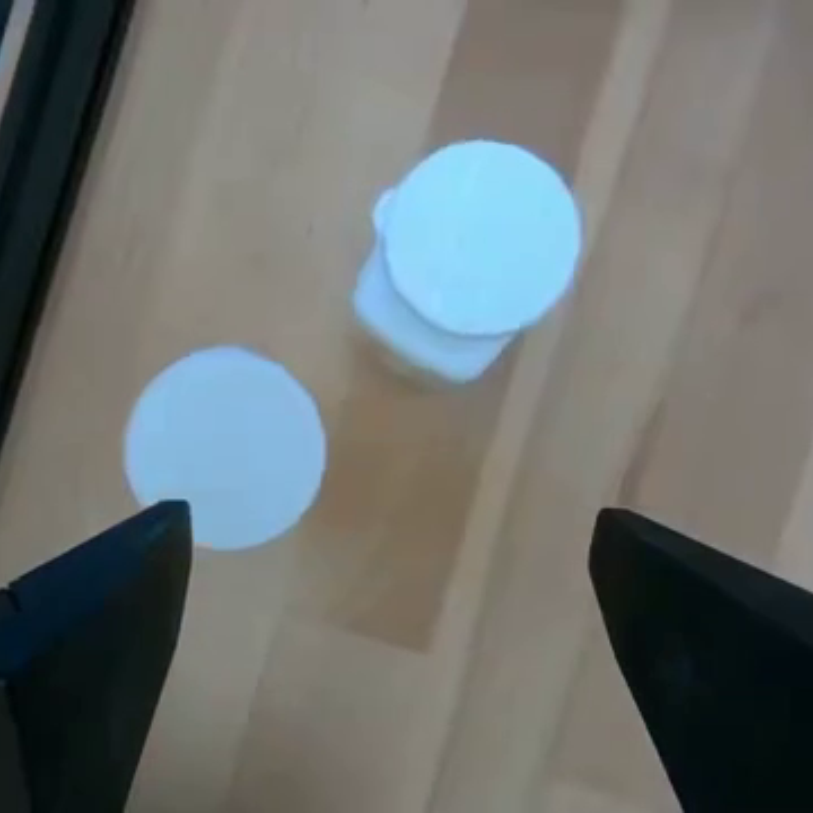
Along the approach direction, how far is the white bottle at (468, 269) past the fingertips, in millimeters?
The white bottle at (468, 269) is 47 millimeters ahead.
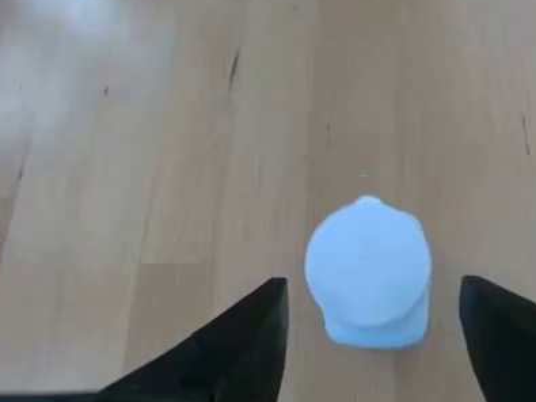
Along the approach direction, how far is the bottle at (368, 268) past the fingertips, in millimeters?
The bottle at (368, 268) is 24 millimeters ahead.
